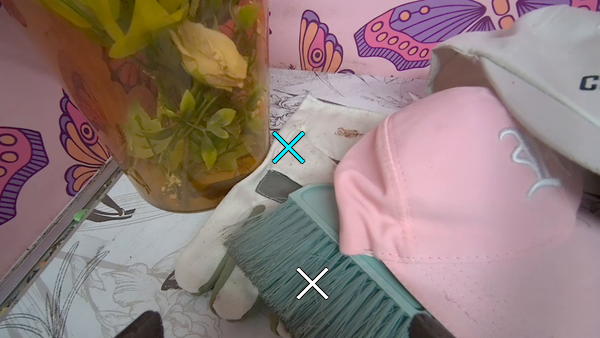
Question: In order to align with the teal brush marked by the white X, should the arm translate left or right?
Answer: right

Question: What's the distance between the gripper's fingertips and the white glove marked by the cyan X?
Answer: around 18.9 centimeters

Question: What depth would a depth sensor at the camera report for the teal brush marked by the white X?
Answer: around 16.4 centimeters

